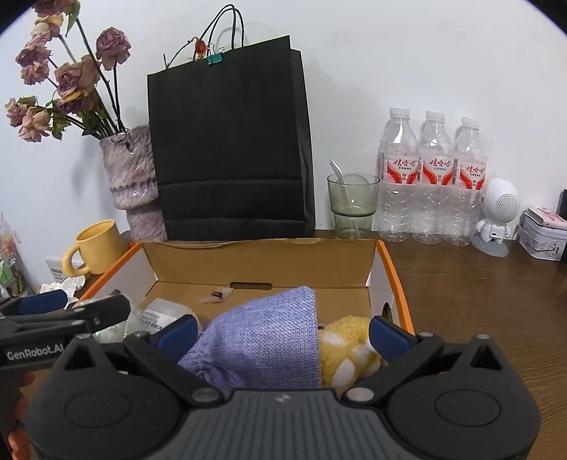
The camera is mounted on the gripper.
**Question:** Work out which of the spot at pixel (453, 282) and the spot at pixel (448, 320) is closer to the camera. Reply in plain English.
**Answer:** The spot at pixel (448, 320) is closest.

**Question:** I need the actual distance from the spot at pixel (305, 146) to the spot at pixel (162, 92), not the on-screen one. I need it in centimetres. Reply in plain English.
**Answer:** It comes to 25.0 centimetres.

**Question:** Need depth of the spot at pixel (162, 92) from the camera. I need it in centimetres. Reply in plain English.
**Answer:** It's about 33.2 centimetres away.

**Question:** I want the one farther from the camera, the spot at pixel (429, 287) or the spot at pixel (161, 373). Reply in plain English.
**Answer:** the spot at pixel (429, 287)

